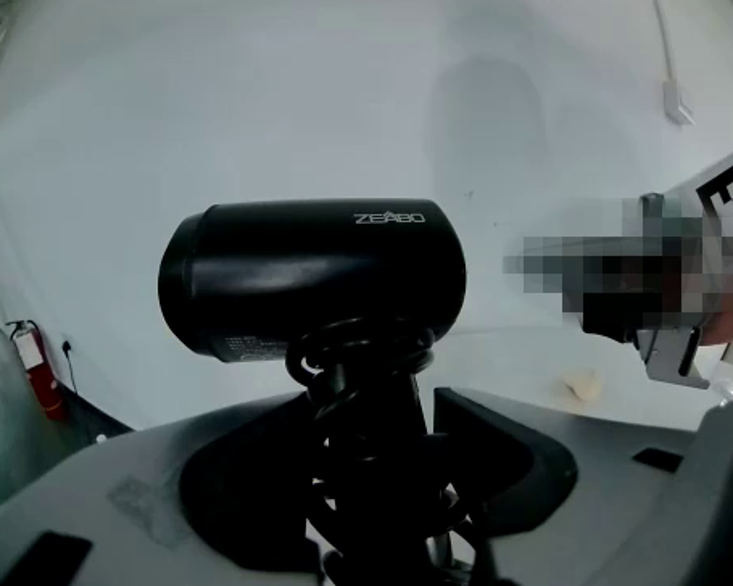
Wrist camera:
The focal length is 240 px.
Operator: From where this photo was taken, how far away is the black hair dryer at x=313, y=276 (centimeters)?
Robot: 9.6 cm, roughly.
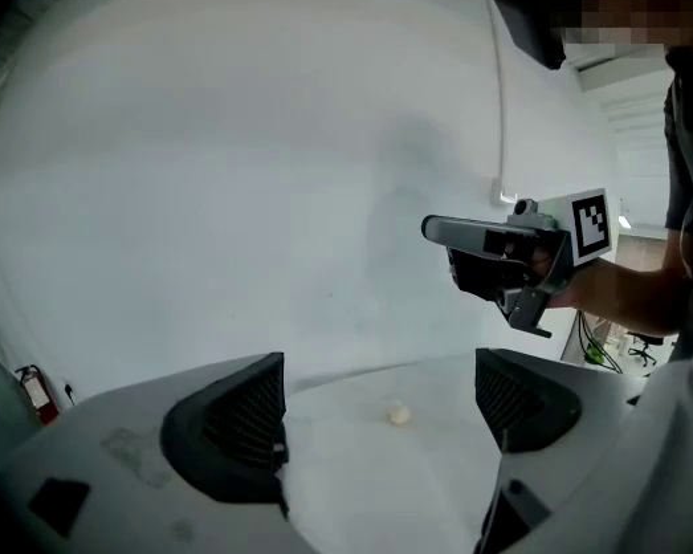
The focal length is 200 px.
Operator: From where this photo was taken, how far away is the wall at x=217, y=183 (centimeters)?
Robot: 41.6 cm, roughly.
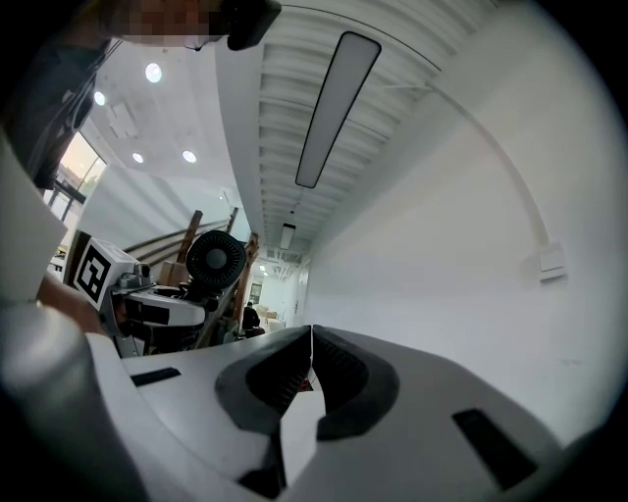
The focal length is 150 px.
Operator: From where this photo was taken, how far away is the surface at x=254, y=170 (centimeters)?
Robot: 138.8 cm, roughly.
